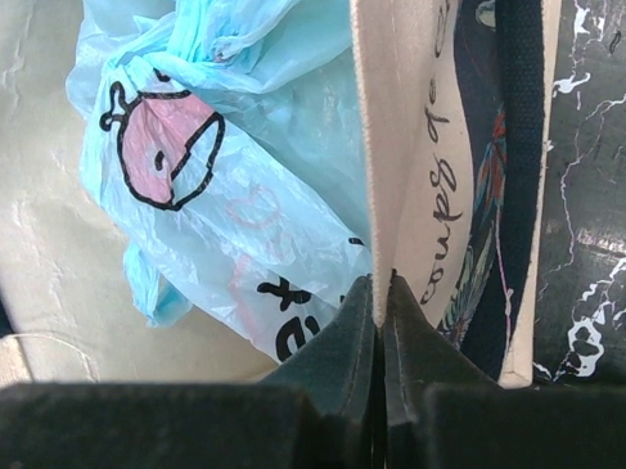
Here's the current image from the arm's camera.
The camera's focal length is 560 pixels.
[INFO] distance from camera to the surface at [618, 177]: 13.0 inches
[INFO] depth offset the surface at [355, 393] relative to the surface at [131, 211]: -4.9 inches
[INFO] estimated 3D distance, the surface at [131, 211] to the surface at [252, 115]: 2.2 inches
